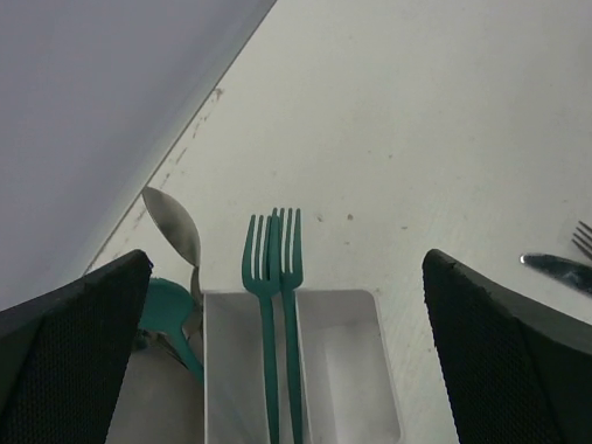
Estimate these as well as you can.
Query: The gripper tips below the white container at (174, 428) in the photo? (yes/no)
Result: No
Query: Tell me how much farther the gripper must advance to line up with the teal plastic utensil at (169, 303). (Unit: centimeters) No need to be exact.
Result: About 4 cm
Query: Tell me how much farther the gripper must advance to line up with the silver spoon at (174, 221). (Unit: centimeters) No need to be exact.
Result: About 7 cm
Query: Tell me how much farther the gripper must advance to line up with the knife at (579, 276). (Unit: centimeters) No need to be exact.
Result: About 10 cm
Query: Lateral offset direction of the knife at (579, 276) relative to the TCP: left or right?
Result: Right
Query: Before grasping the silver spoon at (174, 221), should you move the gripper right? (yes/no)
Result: No
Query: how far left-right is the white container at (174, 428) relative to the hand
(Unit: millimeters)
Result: Left: 71 mm
